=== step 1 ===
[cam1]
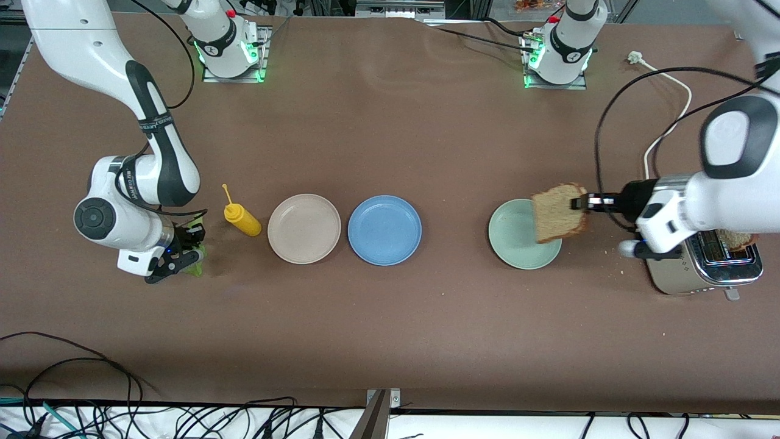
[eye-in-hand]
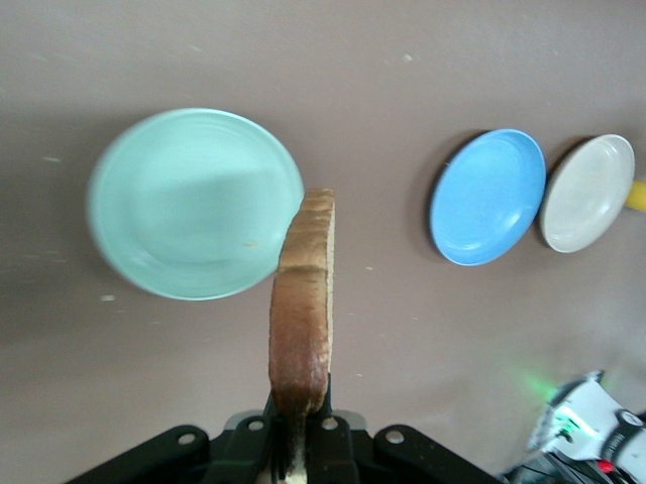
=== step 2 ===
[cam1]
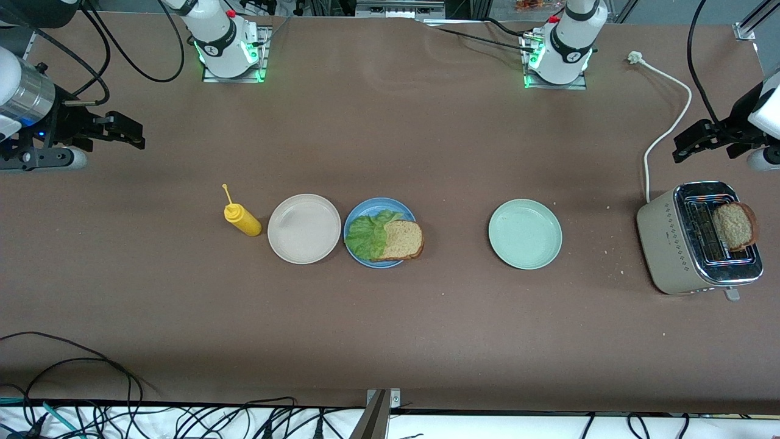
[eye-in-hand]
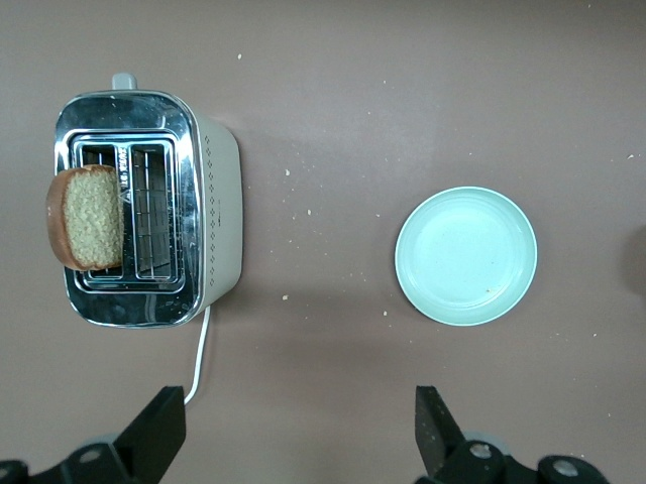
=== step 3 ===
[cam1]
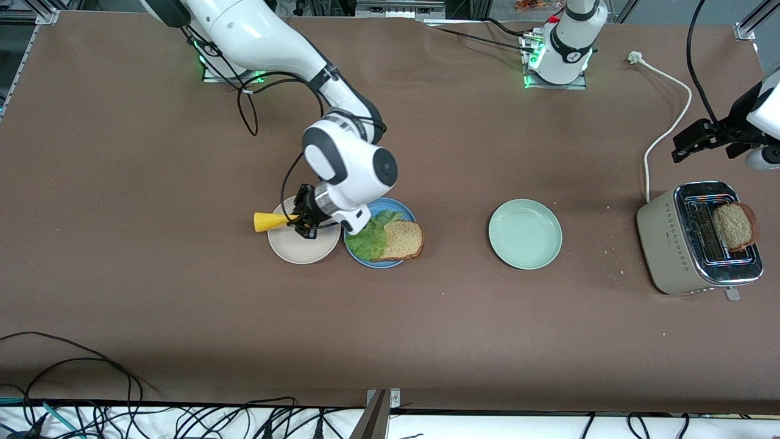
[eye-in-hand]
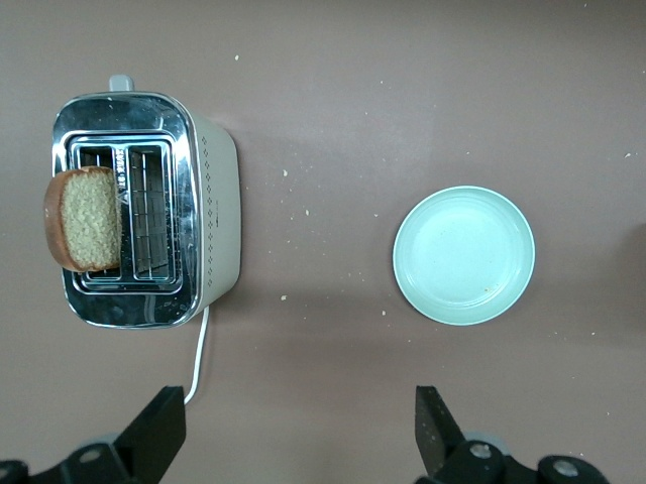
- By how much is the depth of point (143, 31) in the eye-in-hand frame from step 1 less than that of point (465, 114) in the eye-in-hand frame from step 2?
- 22.9 centimeters
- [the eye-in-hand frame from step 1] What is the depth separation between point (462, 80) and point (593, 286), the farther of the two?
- 28.9 centimeters
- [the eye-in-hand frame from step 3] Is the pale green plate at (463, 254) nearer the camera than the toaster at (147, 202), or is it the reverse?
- the toaster
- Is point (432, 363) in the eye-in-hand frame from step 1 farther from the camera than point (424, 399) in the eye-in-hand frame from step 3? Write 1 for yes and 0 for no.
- 1
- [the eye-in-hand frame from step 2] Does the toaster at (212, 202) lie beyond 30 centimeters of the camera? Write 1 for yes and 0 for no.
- 1
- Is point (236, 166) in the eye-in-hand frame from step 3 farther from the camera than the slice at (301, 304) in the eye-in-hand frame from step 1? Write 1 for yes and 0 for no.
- 1
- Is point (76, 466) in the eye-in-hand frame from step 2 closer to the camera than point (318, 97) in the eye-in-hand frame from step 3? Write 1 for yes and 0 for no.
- 1
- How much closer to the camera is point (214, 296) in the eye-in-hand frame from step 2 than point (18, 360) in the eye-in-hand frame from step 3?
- 15.5 centimeters
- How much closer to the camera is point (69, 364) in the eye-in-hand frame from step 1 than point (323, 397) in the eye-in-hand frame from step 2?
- 19.7 centimeters
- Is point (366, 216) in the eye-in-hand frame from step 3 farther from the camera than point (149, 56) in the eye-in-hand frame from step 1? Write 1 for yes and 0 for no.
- 1
